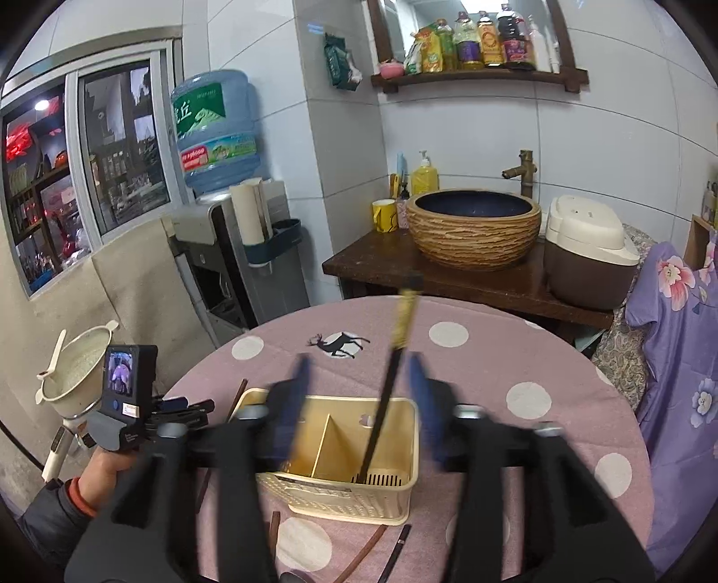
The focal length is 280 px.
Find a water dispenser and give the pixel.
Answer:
[242,250]

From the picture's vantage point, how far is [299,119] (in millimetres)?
667

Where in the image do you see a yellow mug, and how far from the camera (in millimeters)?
(384, 215), 943 millimeters

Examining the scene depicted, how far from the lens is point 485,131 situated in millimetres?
754

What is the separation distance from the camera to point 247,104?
66.3 centimetres

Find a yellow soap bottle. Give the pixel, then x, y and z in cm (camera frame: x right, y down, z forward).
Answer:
(424, 177), at (22.8, -39.4, 89.9)

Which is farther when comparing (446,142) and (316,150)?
(446,142)

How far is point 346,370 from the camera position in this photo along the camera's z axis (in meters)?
0.43

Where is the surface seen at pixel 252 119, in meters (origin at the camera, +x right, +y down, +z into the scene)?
(-0.343, -0.544, 0.712)

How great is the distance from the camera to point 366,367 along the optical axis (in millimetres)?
427

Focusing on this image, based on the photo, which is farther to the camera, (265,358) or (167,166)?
(167,166)

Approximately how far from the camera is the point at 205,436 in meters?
0.07

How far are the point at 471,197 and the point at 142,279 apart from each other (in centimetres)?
115.1

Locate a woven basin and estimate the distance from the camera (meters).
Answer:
[473, 228], 0.551 meters

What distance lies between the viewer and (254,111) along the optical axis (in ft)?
2.39

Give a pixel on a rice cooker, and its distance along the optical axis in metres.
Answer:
(588, 250), 0.371 metres

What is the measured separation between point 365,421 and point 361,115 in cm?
94.6

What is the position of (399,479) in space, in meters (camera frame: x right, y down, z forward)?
(0.043, 0.205, 0.246)

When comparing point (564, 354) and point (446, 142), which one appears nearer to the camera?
point (564, 354)

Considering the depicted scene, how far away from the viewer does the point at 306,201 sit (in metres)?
0.81

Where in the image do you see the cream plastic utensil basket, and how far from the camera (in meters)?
(345, 502), 0.166 meters

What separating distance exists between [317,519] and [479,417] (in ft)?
0.89

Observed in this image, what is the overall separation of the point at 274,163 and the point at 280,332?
22.56 inches
